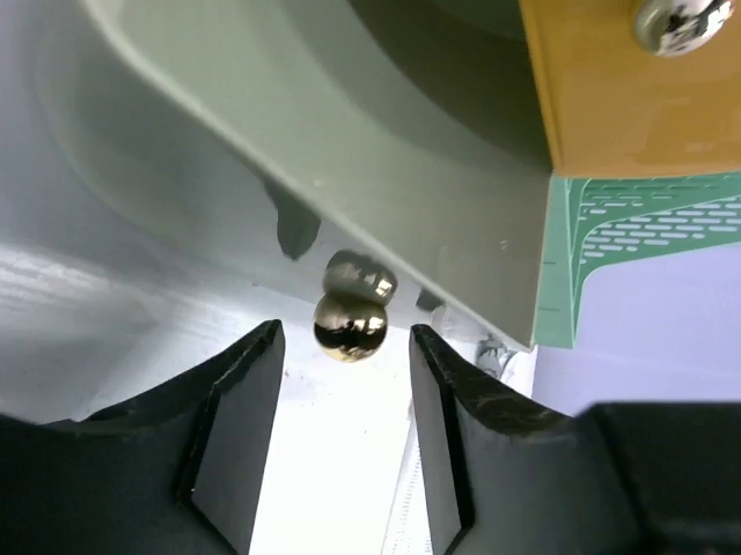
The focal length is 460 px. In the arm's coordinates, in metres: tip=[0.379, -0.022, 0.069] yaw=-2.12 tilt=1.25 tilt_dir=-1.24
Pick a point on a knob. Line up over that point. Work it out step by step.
Knob: at (669, 28)
Going straight down, the gripper lands at: (231, 322)
Gap right in the picture ~ 0.012 m
Gap up in the picture ~ 0.084 m
Picture right, in the arm's axes = (cos(yaw), sin(yaw)) = (cos(-2.12), sin(-2.12)) = (-0.522, -0.853)
Picture up, in the arm's axes = (-sin(yaw), cos(yaw)) = (0.853, -0.522)
Move = gap right * picture right + gap up * picture up = 0.012 * (-0.522, -0.853) + 0.084 * (0.853, -0.522) = (0.065, -0.054) m
Goal = tip + move = (0.379, -0.022) + (0.065, -0.054) = (0.444, -0.076) m
Distance to move = sqrt(0.065**2 + (-0.054)**2) = 0.085 m
Lined up before the move (within 0.02 m)? 0.085 >= 0.02, so no
